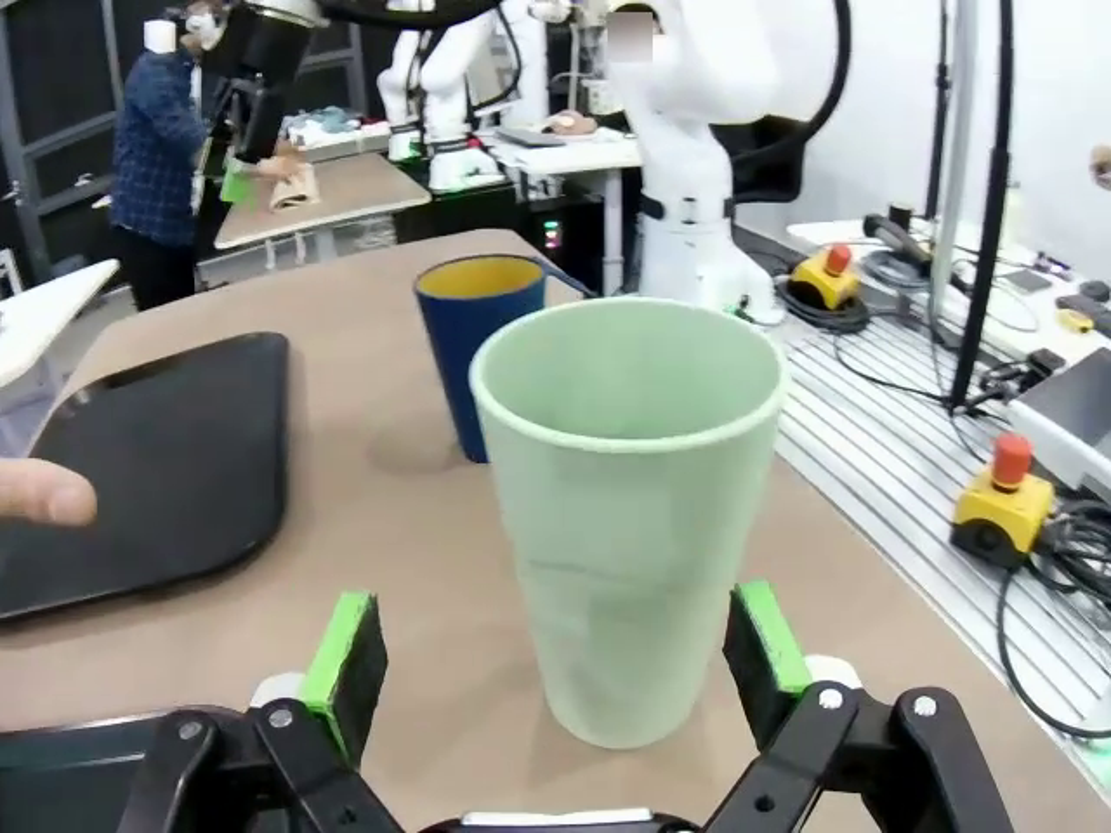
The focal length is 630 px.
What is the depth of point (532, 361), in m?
0.20
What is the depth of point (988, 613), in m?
0.42
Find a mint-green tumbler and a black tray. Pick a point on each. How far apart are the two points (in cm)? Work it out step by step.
Mint-green tumbler: pixel (631, 408), depth ≈ 21.7 cm
Black tray: pixel (176, 438), depth ≈ 44.9 cm
Gap across the image ≈ 33.4 cm
Depth gap = 44.9 − 21.7 = 23.2 cm
Straight-line distance = √(gap across the image² + depth gap²) = √(33.4² + 23.2²) = 40.7 cm
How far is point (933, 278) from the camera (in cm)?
78.0
